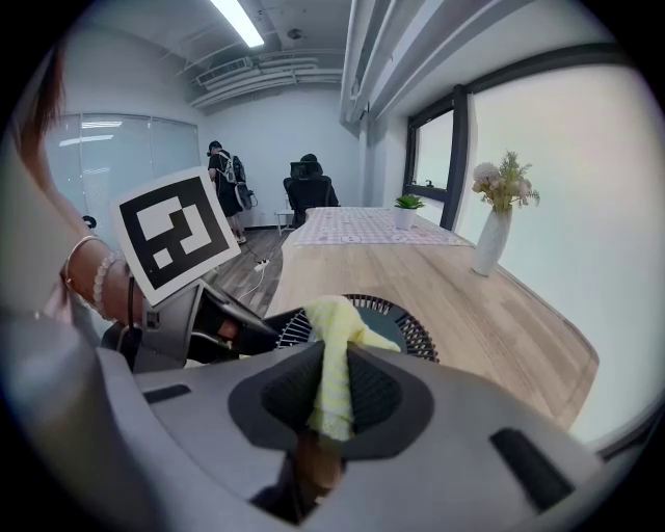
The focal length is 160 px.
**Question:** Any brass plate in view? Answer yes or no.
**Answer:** no

